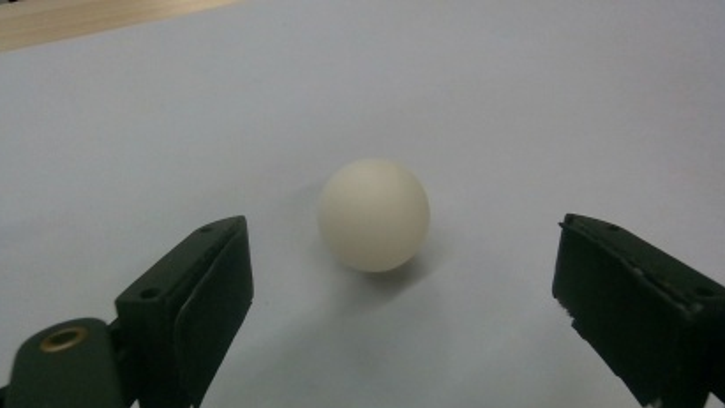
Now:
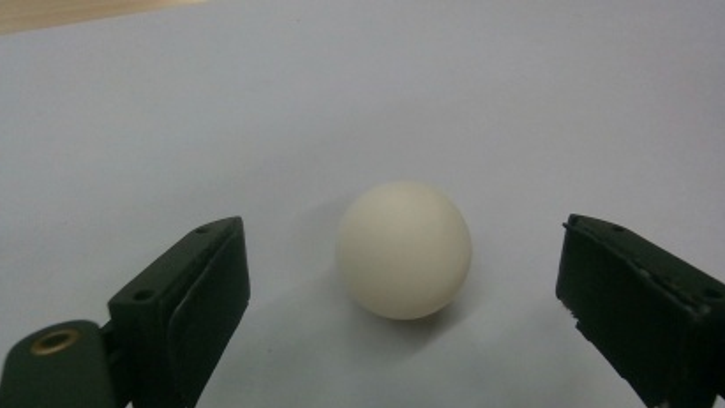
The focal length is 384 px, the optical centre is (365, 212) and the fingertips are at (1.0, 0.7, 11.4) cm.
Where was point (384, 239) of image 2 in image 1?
[357, 207]
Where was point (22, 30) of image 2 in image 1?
[32, 44]
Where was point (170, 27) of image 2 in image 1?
[169, 34]
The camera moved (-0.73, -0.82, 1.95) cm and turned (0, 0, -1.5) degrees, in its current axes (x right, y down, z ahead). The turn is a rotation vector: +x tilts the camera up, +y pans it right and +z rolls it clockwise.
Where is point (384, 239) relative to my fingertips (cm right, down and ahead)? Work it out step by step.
In image 1: (357, 207)
Lens distortion: small
Corrected for the turn = (357, 207) rotated by (0, 0, 1.5) degrees = (357, 207)
Disparity in y = 207 - 239 = -32 px
Pixels from centre = 207 - 212 = -5 px
Depth = (focal length * move down - pixels from centre * move ahead) / disparity = (384 * (-0.82) - (-5) * 1.95) / (-32) = (-314.88 - (-9.75)) / (-32) = -305.13 / (-32) = 9.5 cm
Right of the camera = (x - centre x) * depth / focal length = (384 - 365) * 9.5 / 384 = 0.5 cm
Down from the camera = (y - centre y) * depth / focal length = (239 - 212) * 9.5 / 384 = 0.7 cm
From the fingertips = (right, down, depth) - fingertips = (0.5, 0.7, 9.5) - (1.0, 0.7, 11.4) = (-0.5, 0.0, -1.9) cm
Between the fingers? yes
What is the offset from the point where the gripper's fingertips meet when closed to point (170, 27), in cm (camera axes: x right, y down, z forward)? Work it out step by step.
In image 1: (169, 34)
Lens distortion: small
Corrected for the turn = (169, 34) rotated by (0, 0, 1.5) degrees = (174, 29)
Disparity in x = 174 - 170 = 4 px, too small to triangulate
Depth by eye ≈ 20.0 cm
Right of the camera ≈ -10.3 cm
Down from the camera ≈ -9.7 cm
From the fingertips = (right, down, depth) - fingertips = (-10.3, -9.7, 20.0) - (1.0, 0.7, 11.4) = (-11.3, -10.4, 8.6) cm
Between the fingers? no
